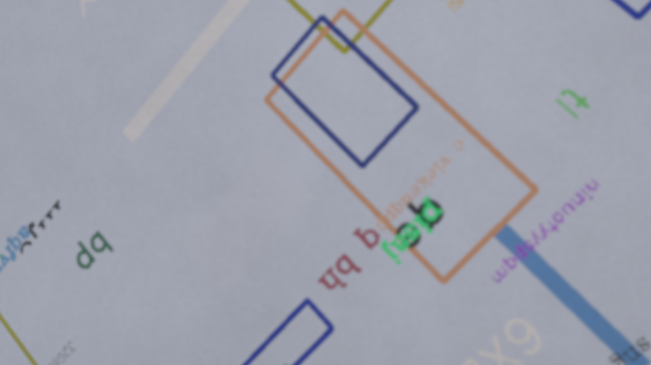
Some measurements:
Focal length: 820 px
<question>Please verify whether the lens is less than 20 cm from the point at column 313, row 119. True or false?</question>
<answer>True.</answer>
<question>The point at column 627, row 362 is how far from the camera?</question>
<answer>I'd estimate 10.6 cm.</answer>
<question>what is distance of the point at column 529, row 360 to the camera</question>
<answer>Its depth is about 11.0 cm.</answer>
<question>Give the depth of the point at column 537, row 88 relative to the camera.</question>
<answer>About 11.1 cm from the camera.</answer>
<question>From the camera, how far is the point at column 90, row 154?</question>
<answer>Roughly 13.6 cm.</answer>
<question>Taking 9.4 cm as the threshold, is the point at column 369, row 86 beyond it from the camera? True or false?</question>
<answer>True.</answer>
